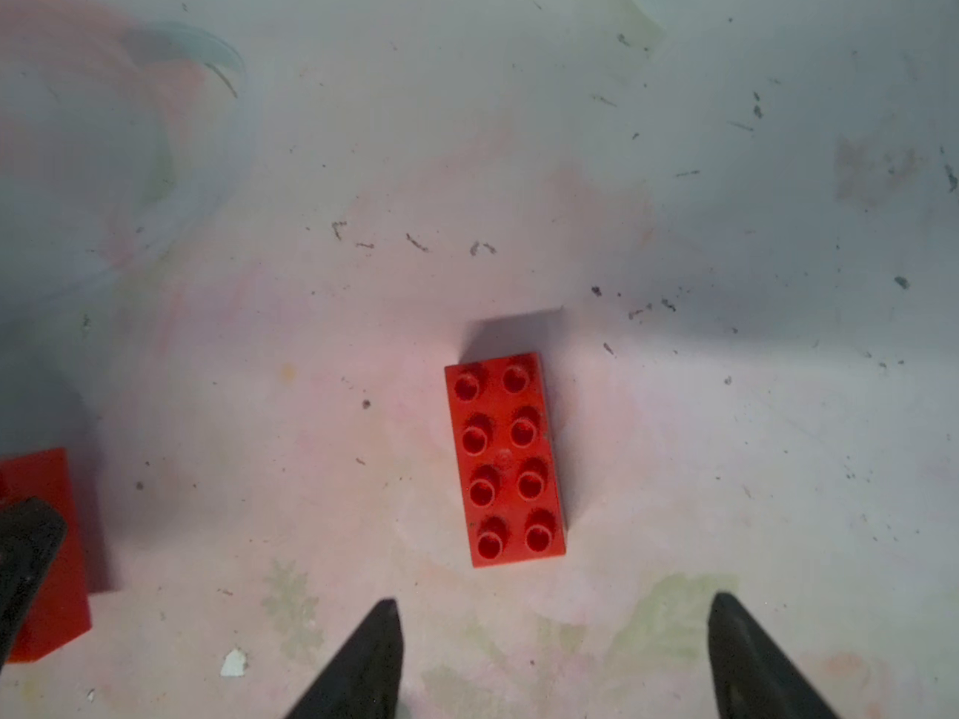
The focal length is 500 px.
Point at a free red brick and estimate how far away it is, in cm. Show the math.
Pixel: (505, 459)
Edge pixels: (458, 467), (552, 453)
Size in the image = √((552 - 458)² + (467 - 453)²) = 95 px
Real size ≈ 3.2 cm
Depth = focal length × real size / size in the image = 500 × 3.2 / 95 = 16.8 cm
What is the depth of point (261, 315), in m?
0.19
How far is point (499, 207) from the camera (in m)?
0.19
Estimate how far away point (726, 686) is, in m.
0.09
